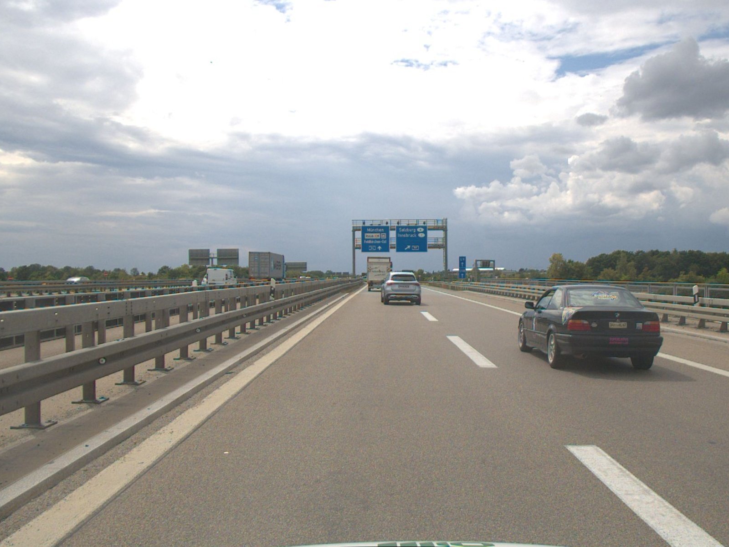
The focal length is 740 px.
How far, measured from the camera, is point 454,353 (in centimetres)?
1389

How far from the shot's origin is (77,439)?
6.43 meters

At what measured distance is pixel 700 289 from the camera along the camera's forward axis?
2008cm

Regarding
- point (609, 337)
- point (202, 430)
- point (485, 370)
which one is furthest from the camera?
point (485, 370)

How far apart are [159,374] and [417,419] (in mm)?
4352

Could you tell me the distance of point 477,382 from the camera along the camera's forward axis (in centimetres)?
1025

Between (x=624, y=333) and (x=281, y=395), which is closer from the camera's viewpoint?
(x=281, y=395)

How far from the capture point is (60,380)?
653 centimetres

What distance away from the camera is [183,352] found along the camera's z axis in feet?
40.5

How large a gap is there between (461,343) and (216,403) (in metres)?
8.13

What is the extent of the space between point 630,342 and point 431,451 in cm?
535

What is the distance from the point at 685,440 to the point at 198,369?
22.3 ft

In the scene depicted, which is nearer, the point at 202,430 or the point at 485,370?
the point at 202,430

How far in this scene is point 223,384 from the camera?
33.0 feet

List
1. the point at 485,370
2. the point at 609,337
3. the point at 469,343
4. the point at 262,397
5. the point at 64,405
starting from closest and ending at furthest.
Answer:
1. the point at 64,405
2. the point at 262,397
3. the point at 609,337
4. the point at 485,370
5. the point at 469,343

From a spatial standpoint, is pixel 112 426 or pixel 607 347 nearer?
pixel 112 426

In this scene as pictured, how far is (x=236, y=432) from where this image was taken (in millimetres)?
7064

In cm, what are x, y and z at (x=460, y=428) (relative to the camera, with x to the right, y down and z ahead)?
(95, 145, 721)

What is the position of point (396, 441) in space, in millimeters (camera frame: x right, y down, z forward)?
(291, 1451, 6668)

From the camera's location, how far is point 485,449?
6.31 m

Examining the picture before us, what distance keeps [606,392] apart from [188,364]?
6187 mm

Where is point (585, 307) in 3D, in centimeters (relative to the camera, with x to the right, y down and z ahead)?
(333, 50, 1092)

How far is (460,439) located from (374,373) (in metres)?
4.28
